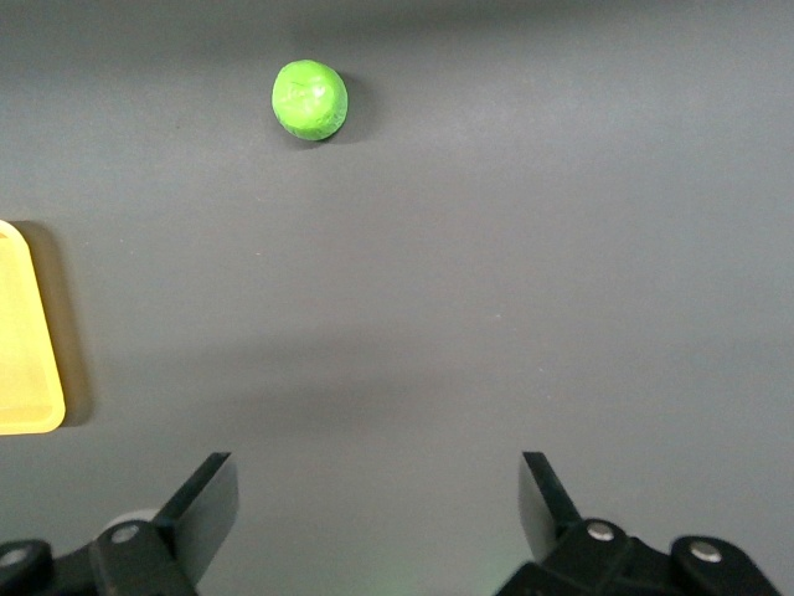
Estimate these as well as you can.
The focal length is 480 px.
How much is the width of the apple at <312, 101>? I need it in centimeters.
about 7.8 centimeters
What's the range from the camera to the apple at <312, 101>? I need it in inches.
about 17.9 inches
